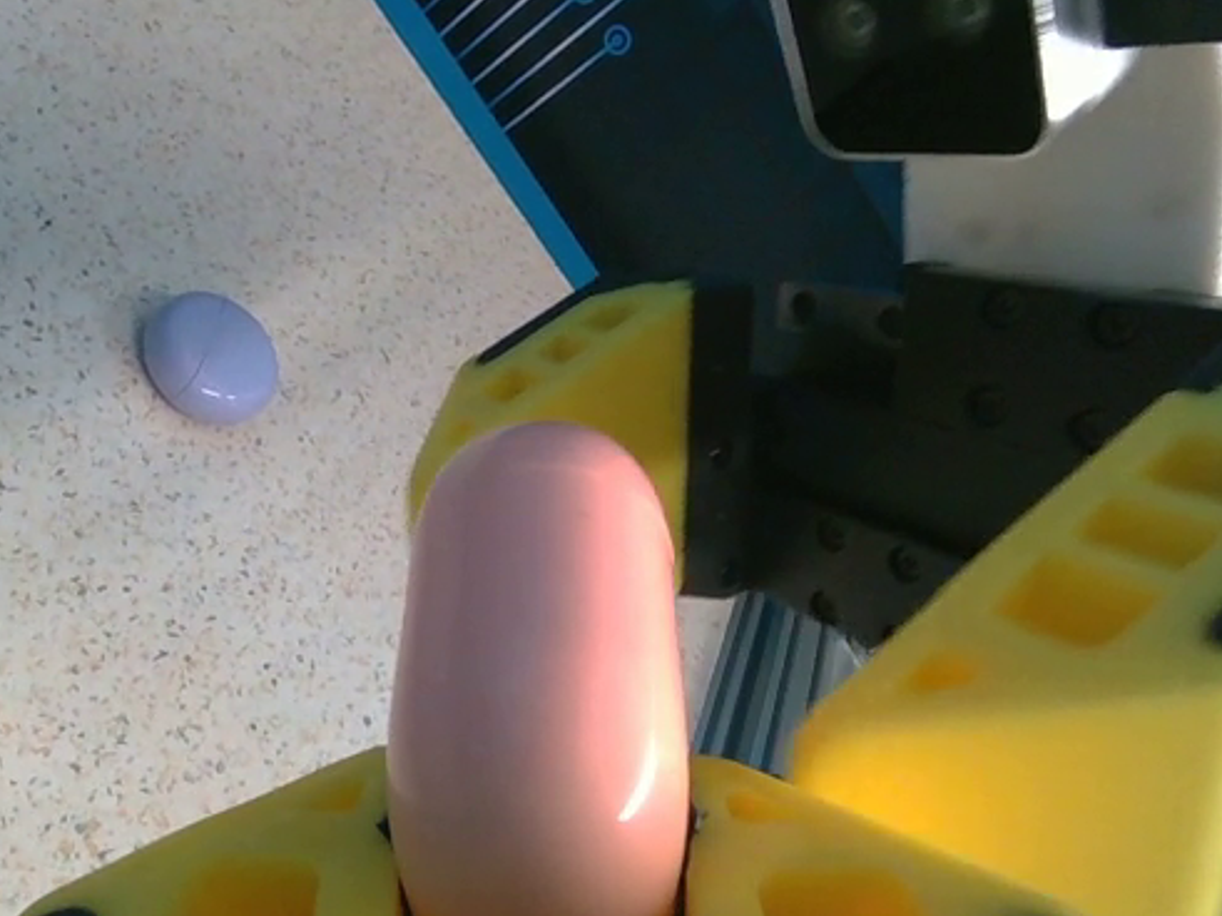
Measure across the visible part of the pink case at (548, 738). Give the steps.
Actual size ≈ 2.0 cm
Opposite edges: (389, 738), (688, 738)
Size in pixels = 688 - 389 = 299 px
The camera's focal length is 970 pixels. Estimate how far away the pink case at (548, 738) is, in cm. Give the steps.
Depth = focal length * actual size / size in pixels = 970 * 2.0 / 299 = 6.5 cm
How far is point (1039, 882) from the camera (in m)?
0.083
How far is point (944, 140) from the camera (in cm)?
13.9
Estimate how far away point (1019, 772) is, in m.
0.080
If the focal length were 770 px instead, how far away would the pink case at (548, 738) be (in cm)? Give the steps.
Depth = focal length * actual size / size in pixels = 770 * 2.0 / 299 = 5.2 cm
